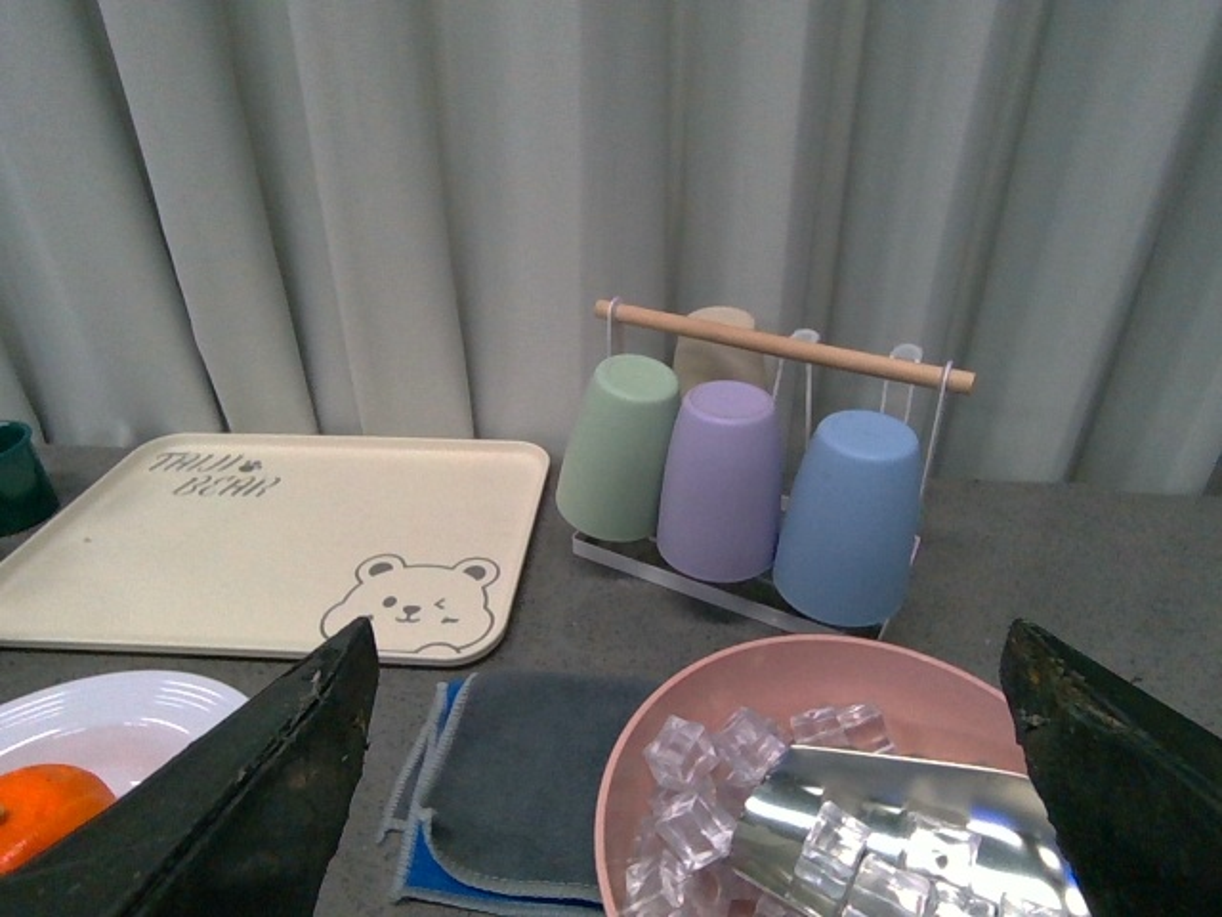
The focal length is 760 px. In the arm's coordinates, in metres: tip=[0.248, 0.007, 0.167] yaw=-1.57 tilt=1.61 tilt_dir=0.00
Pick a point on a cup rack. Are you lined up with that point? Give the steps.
Cup rack: pixel (825, 352)
Where the gripper would land if it went straight down: below the image
Gap right in the image ~ 0.122 m
Gap up in the image ~ 0.376 m
Image right, in the arm's axes = (cos(yaw), sin(yaw)) = (cos(-1.57), sin(-1.57)) = (0.001, -1.000)
Image up, in the arm's axes = (-sin(yaw), cos(yaw)) = (1.000, 0.001)
Move = gap right * image right + gap up * image up = 0.122 * (0.001, -1.000) + 0.376 * (1.000, 0.001) = (0.376, -0.122) m
Target = tip + move = (0.248, 0.007) + (0.376, -0.122) = (0.624, -0.115) m
Distance to move = sqrt(0.376**2 + (-0.122)**2) = 0.395 m
Lined up (within 0.02 m)? 0.395 >= 0.02, so no
